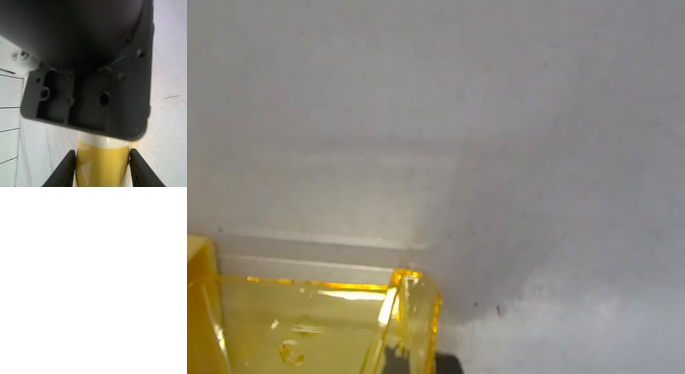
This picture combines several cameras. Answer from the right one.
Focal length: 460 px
Input: In the actual world, the spot at <194, 212> is how far from the spot at <599, 330>? Give it in centimetres. A rough figure will do. Number only.
Output: 9
Input: Could you tell me how far apart the spot at <644, 91> and the spot at <331, 282> really are? Give it in centimetres. A rough figure will do. Number only.
Output: 8
Input: Guess how far the spot at <194, 212> is from the lens. Give it in centimetres. A rough figure will do. Number only.
Output: 11
Input: Depth of the spot at <599, 330> from the viewer? Give it in centimetres. A rough figure will do. Number only.
Output: 11
Input: i need the depth for the spot at <644, 91>
Give it in centimetres. A rough figure will do. Number only.
Output: 8
Input: Is the separation between the spot at <604, 351> and the camera under 20 centimetres? (yes/no)
Output: yes
Input: I'd like the distance from the camera to the spot at <331, 282>. Give it in centimetres. A rough figure will do. Number only.
Output: 11
